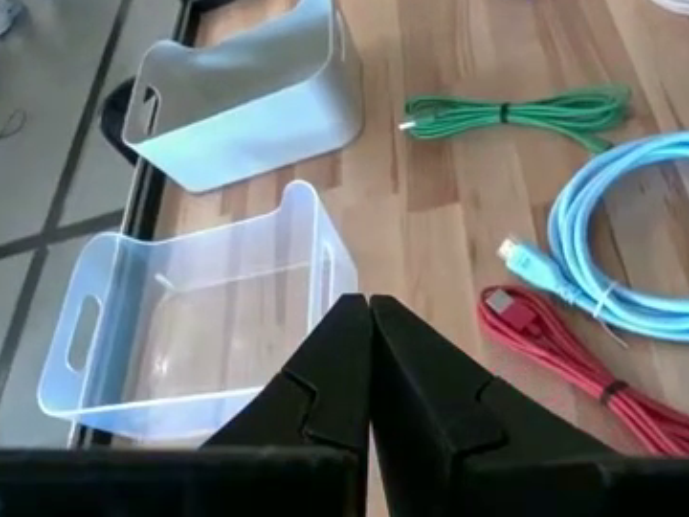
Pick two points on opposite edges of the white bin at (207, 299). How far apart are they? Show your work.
Actual span ≈ 21.6 cm
Edges: (44, 364), (356, 280)
Span in the image = √((356 - 44)² + (364 - 280)²) = 323 px
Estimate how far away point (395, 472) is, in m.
0.09
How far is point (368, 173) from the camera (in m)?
0.49
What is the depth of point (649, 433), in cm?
29.1
